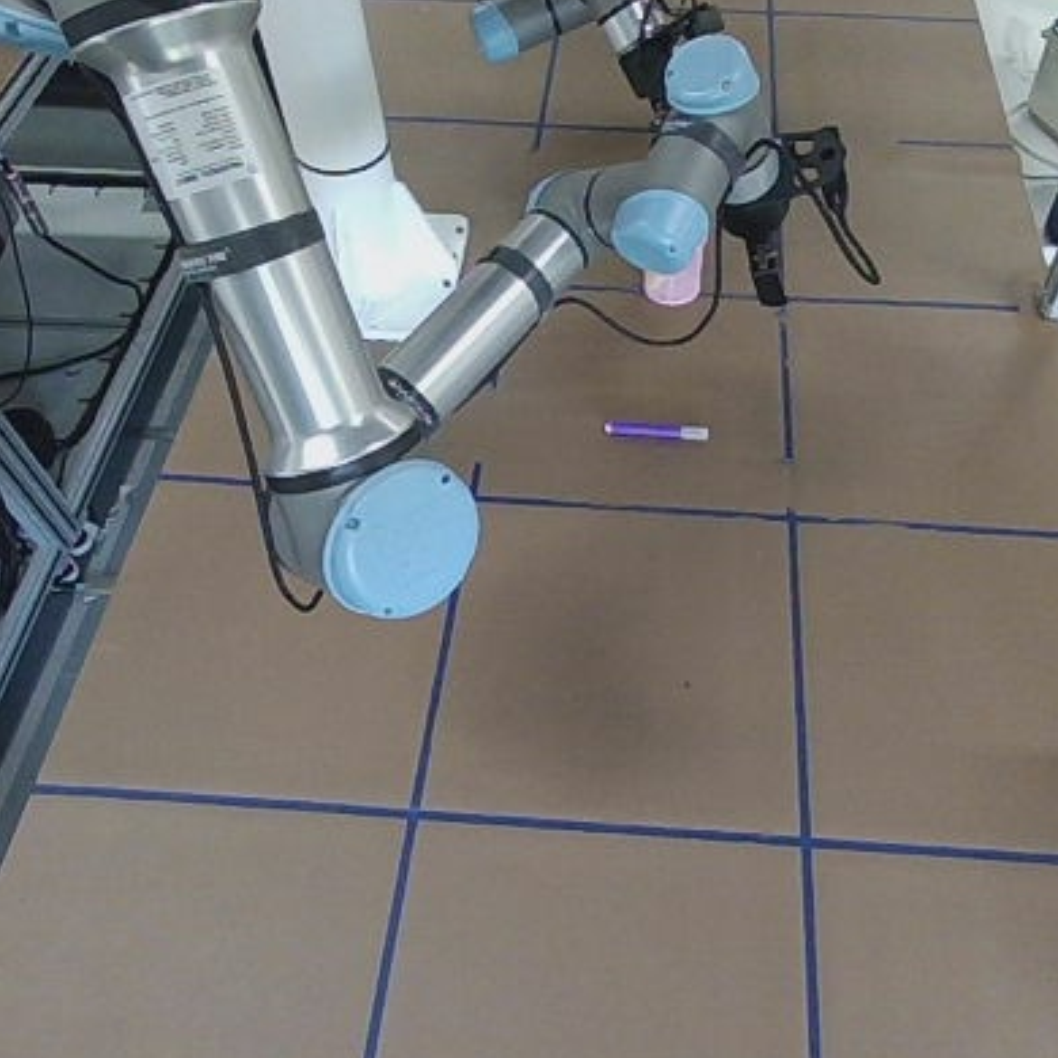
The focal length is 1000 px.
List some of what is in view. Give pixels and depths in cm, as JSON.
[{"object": "purple highlighter pen", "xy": [633, 429], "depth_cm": 131.4}]
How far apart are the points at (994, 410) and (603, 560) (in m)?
0.578
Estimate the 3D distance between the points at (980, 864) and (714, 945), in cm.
28.0
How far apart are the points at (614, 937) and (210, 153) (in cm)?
74.9
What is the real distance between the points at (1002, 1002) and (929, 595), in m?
0.441
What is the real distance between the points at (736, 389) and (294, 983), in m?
0.885
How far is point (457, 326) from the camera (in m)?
0.883
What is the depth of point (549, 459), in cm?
129.1
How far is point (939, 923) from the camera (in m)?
0.962
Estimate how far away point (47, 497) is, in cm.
203.8
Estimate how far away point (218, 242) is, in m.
0.624
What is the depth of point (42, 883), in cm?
98.3
